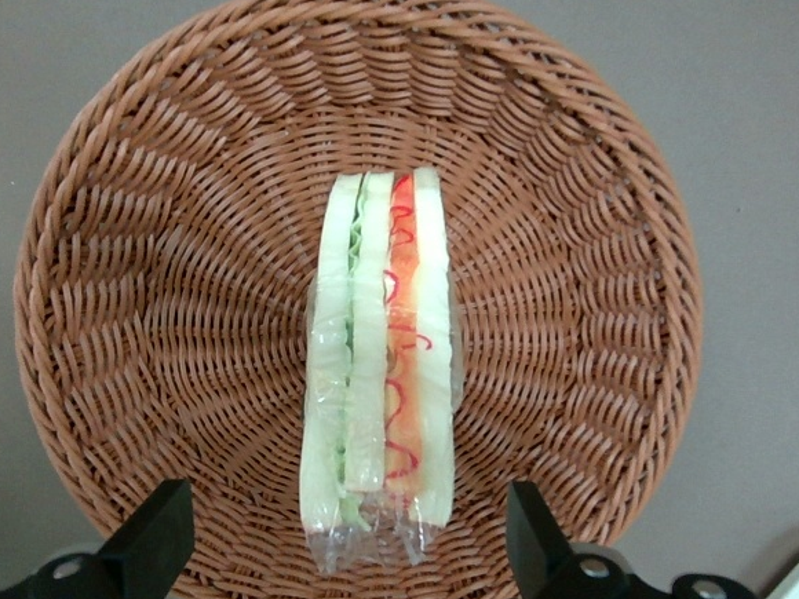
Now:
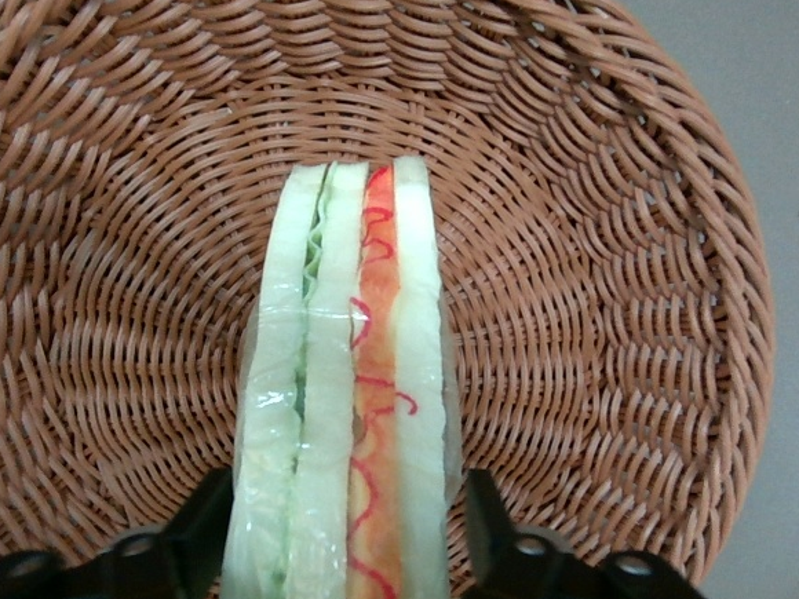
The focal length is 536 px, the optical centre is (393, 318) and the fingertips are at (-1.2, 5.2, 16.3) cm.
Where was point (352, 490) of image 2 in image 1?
[387, 397]
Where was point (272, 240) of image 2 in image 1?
[324, 229]
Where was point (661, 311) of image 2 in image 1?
[621, 286]
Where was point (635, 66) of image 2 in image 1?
[592, 102]
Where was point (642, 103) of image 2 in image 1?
[597, 129]
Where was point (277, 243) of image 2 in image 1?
[328, 231]
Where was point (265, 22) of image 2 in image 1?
[317, 68]
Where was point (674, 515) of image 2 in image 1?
[631, 444]
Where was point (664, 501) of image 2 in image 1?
[624, 434]
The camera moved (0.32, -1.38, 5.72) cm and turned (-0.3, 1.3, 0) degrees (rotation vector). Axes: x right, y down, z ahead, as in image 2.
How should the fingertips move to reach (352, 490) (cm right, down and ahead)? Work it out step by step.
Match in image 1: (387, 397)
Lens distortion: small
With the camera's turn undone = (387, 397) rotated by (0.3, -1.3, 0) degrees = (375, 394)
Parallax in y = 394 - 490 = -96 px
Pixels from centre = 394 - 318 = 76 px
Depth = (focal length * move down - pixels from centre * move ahead) / parallax = (536 * (-1.38) - 76 * 5.72) / (-96) = (-739.68 - 434.72) / (-96) = -1174.4 / (-96) = 12.2 cm
Right of the camera = (x - centre x) * depth / focal length = (352 - 393) * 12.2 / 536 = -0.9 cm
Down from the camera = (y - centre y) * depth / focal length = (490 - 318) * 12.2 / 536 = 3.9 cm
Offset = (right, down, depth) - fingertips = (-0.9, 3.9, 12.2) - (-1.2, 5.2, 16.3) = (0.3, -1.3, -4.1) cm
Between the fingers? no
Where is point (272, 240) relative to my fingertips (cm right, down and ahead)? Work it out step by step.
Match in image 1: (324, 229)
Lens distortion: small
With the camera's turn undone = (324, 229) rotated by (0.3, -1.3, 0) degrees = (312, 226)
Parallax in x = 312 - 272 = 40 px
Pixels from centre = 312 - 393 = -81 px
Depth = (focal length * move right - pixels from centre * move ahead) / parallax = (536 * 0.32 - (-81) * 5.72) / 40 = (171.52 - (-463.32)) / 40 = 634.84 / 40 = 15.9 cm
Right of the camera = (x - centre x) * depth / focal length = (272 - 393) * 15.9 / 536 = -3.6 cm
Down from the camera = (y - centre y) * depth / focal length = (240 - 318) * 15.9 / 536 = -2.3 cm
Offset = (right, down, depth) - fingertips = (-3.6, -2.3, 15.9) - (-1.2, 5.2, 16.3) = (-2.4, -7.5, -0.4) cm
Between the fingers? no
